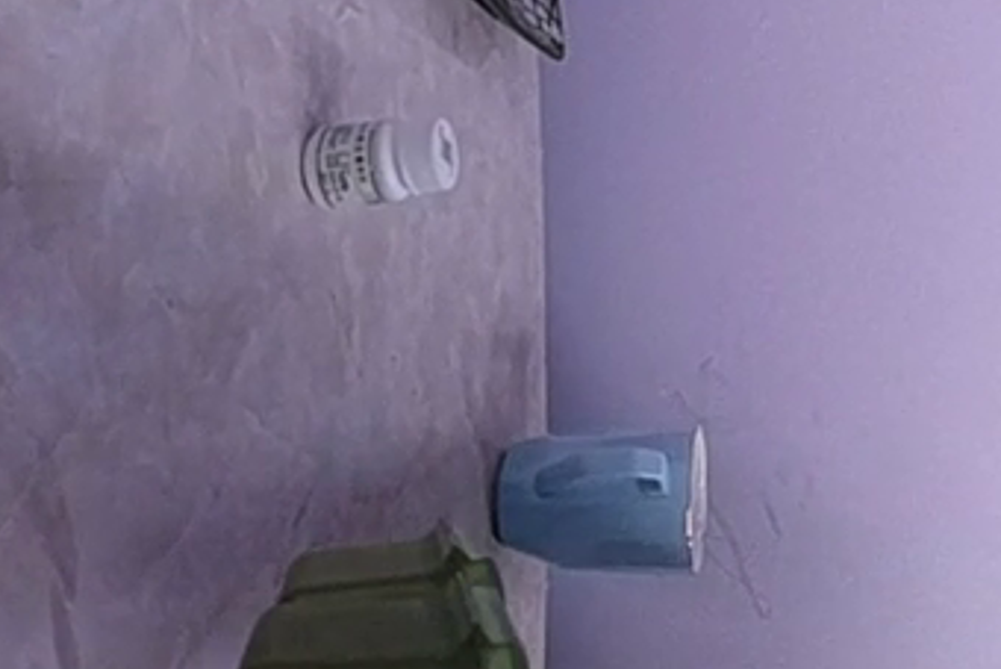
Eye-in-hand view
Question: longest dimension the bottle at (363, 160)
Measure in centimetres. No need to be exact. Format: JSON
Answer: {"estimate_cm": 6}

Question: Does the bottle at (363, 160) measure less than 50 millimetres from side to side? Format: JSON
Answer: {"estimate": true}

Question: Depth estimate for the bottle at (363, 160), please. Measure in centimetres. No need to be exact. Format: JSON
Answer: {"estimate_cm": 36}

